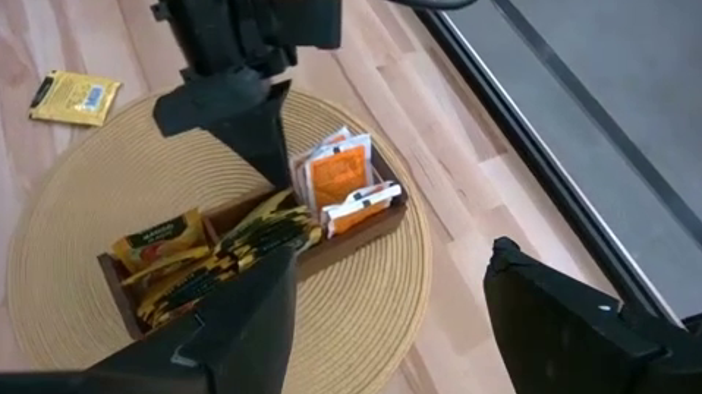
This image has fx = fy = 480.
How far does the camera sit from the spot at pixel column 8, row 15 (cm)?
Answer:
From where the picture was taken, the spot at pixel column 8, row 15 is about 53.1cm away.
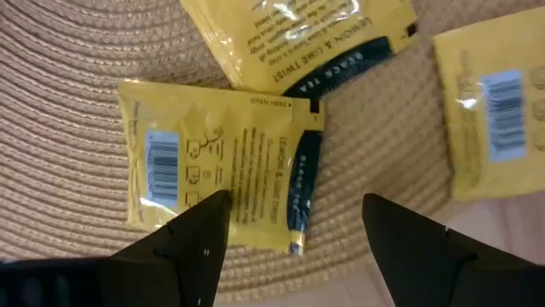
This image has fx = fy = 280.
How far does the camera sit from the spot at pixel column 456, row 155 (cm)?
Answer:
From where the picture was taken, the spot at pixel column 456, row 155 is about 10.1cm away.
